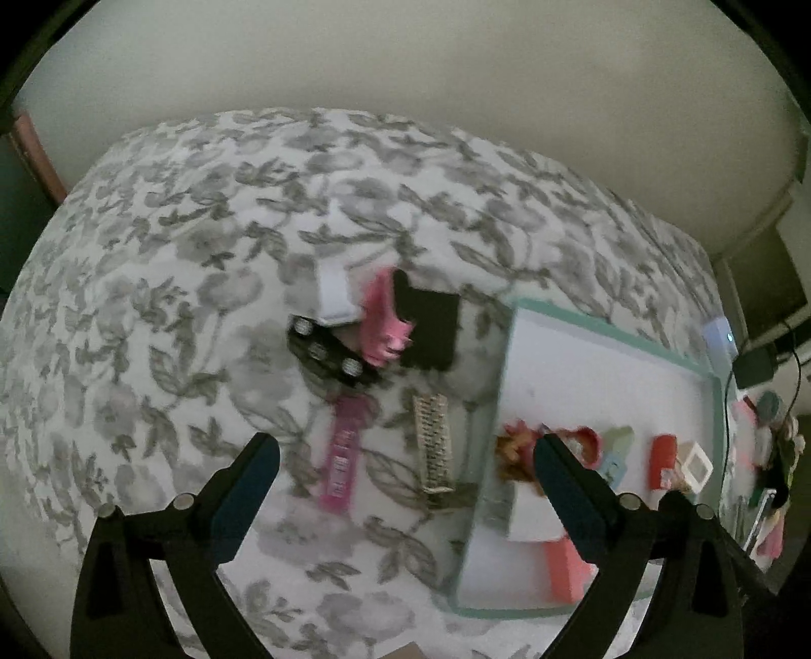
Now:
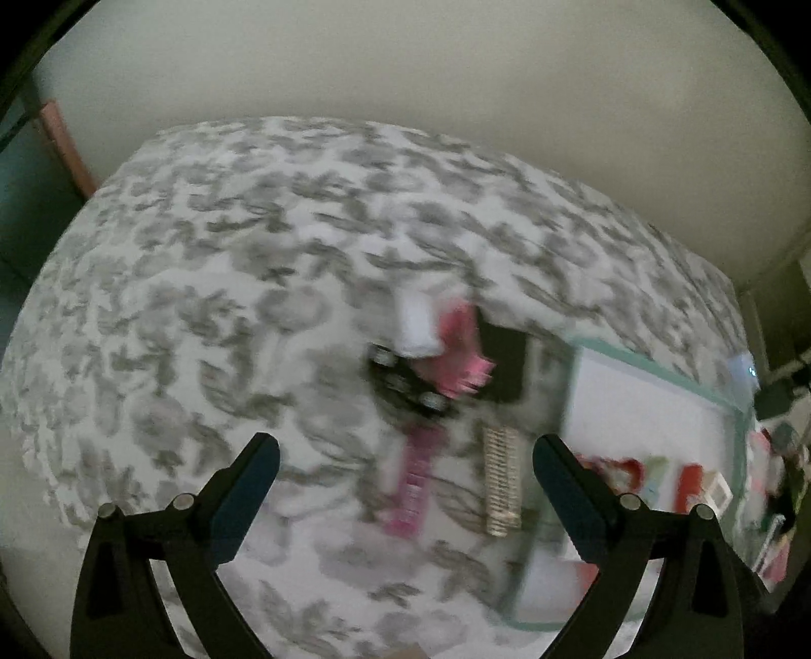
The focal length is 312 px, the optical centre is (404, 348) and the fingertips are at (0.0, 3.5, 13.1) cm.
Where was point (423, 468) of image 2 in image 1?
[349, 438]
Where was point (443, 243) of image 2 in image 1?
[377, 216]
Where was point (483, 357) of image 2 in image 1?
[401, 319]
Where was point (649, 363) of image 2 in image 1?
[608, 327]
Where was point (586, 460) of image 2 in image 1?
[532, 430]
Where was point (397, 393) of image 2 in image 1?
[317, 362]
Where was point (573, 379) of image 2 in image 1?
[512, 343]
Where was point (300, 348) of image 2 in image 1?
[235, 326]
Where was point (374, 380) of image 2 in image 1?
[298, 351]
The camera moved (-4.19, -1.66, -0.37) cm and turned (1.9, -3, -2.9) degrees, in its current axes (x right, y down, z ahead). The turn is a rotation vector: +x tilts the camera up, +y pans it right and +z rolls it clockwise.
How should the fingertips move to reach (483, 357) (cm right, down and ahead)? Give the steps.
In image 1: (401, 319)
Lens distortion: small
Without the rotation = (401, 319) rotated by (-1.9, 3, 2.9) degrees = (419, 330)
Parallax in x = 419 - 483 = -64 px
Pixels from centre = 419 - 404 = 15 px
Depth = (focal length · move right - pixels from centre · move ahead) / parallax = (312 · (-4.19) - 15 · (-0.37)) / (-64) = (-1307.28 - (-5.55)) / (-64) = -1301.73 / (-64) = 20.3 cm
Right of the camera ≈ 5.3 cm
Down from the camera ≈ 0.6 cm
From the fingertips = (right, down, depth) - fingertips = (5.3, 0.6, 20.3) - (0.0, 3.5, 13.1) = (5.3, -2.9, 7.2) cm
Is that point where the fingertips would close? no
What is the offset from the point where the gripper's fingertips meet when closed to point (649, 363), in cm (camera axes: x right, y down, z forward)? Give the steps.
In image 1: (608, 327)
Lens distortion: too large to triangulate
Depth by eye ≈ 21.6 cm
Right of the camera ≈ 22.0 cm
Down from the camera ≈ 1.3 cm
From the fingertips = (right, down, depth) - fingertips = (22.0, 1.3, 21.6) - (0.0, 3.5, 13.1) = (22.0, -2.2, 8.5) cm
Is that point where the fingertips would close? no
